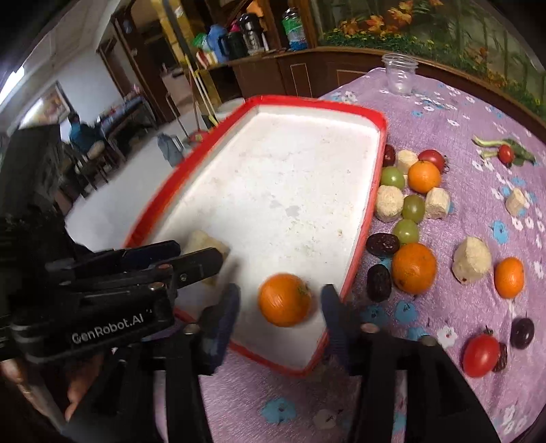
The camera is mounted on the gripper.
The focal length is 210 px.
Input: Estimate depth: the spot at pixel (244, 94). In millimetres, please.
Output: 1357mm
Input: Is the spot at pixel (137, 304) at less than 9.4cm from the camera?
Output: yes
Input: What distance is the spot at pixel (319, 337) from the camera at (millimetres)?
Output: 131mm
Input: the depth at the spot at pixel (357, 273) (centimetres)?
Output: 15.2cm
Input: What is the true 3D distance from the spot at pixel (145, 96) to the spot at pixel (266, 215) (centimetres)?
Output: 381.9cm
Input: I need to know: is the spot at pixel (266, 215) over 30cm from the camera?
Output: no
